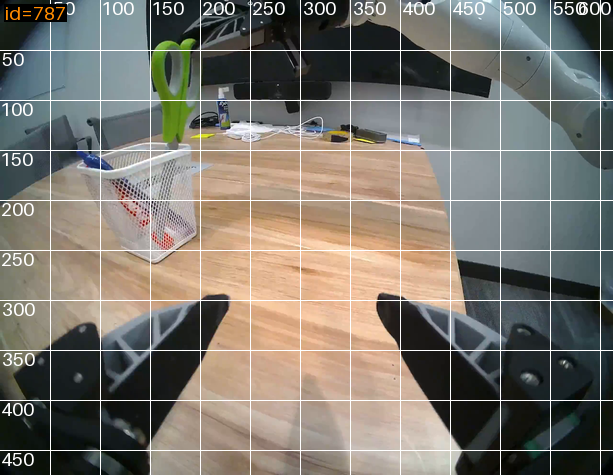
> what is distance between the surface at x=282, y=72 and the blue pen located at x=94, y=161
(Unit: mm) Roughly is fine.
1010
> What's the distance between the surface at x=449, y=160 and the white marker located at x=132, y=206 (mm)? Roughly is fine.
1229
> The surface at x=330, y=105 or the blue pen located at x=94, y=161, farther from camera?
surface at x=330, y=105
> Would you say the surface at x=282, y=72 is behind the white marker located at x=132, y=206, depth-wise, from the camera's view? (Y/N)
Y
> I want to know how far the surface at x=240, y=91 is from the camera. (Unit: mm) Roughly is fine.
1032
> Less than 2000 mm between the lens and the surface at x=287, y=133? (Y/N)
Y
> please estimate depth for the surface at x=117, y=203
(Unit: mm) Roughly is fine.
196
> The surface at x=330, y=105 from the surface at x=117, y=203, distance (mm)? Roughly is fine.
1109
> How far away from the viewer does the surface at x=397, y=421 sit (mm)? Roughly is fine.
125
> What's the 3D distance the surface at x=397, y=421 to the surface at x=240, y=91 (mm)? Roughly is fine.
1258
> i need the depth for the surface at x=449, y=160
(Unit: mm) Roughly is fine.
1033
